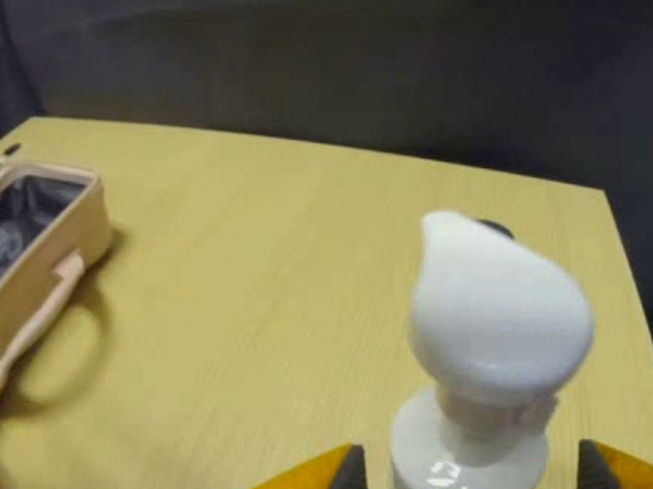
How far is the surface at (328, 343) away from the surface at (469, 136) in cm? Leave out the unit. 32.4
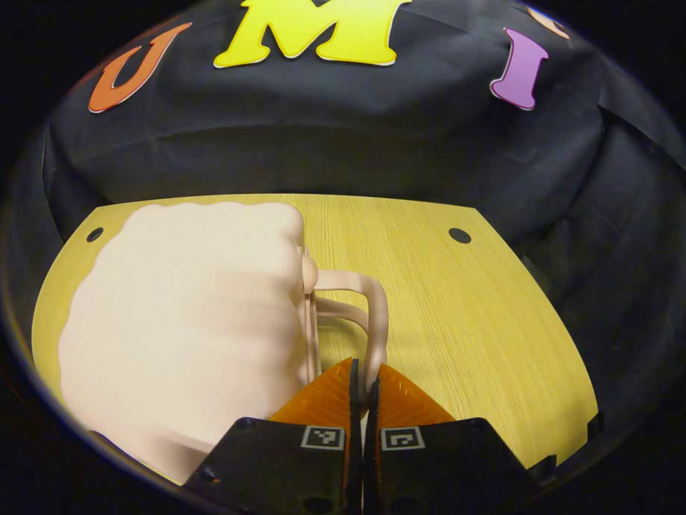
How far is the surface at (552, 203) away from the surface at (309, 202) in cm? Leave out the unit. 68.3
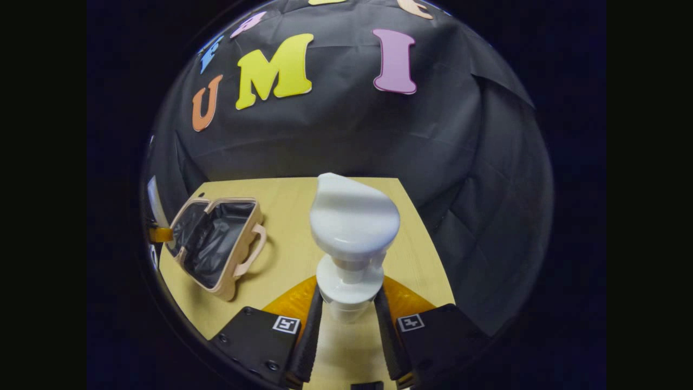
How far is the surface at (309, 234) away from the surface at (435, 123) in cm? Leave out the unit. 62.3
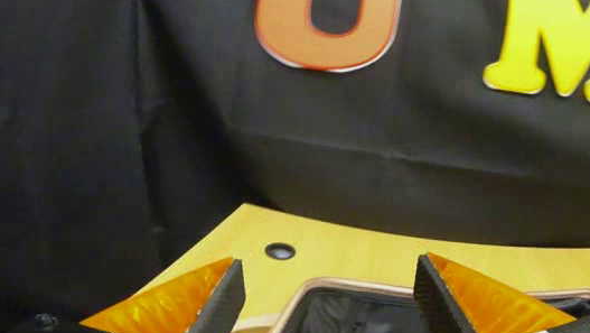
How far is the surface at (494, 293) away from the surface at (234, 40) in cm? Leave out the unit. 66.0
